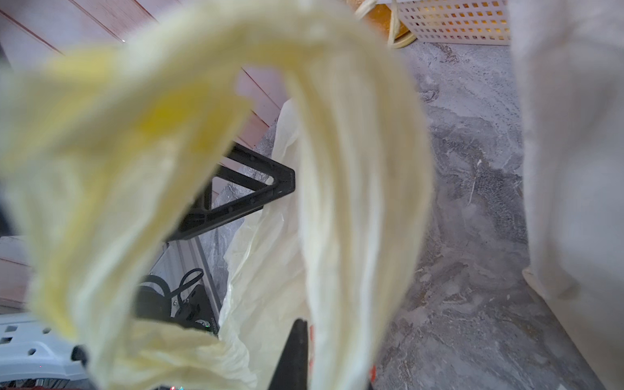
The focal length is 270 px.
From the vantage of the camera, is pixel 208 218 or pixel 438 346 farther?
pixel 438 346

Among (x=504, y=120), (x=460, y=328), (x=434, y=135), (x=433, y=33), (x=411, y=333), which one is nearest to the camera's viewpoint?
(x=460, y=328)

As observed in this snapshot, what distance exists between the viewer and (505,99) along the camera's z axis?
0.945 ft

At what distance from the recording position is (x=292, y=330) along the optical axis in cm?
8.7

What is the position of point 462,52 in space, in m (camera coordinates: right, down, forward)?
(0.204, -0.182, 0.351)

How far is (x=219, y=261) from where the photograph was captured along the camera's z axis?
0.485 metres

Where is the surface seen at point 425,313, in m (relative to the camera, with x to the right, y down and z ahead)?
(0.105, 0.101, 0.252)

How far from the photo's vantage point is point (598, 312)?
0.186 m

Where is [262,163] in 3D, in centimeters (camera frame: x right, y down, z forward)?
(-3.2, -2.0, 17.5)

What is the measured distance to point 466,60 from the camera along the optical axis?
0.341 m

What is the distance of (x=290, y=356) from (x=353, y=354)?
0.017 metres

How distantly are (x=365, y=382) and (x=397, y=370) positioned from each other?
218 mm

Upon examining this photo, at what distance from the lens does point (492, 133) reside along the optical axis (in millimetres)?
281

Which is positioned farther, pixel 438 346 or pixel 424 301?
pixel 424 301

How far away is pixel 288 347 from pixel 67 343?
0.327 meters

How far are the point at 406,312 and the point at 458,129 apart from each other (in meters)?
0.199

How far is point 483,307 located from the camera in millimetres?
227

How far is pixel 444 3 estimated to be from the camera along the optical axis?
11.38 inches

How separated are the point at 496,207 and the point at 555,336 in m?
0.100

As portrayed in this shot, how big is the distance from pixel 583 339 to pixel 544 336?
0.83 inches

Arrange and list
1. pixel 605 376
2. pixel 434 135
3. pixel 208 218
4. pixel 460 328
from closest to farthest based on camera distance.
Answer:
pixel 208 218 < pixel 605 376 < pixel 460 328 < pixel 434 135

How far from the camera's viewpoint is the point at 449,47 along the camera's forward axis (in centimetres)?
37.0

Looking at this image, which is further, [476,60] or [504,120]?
[476,60]
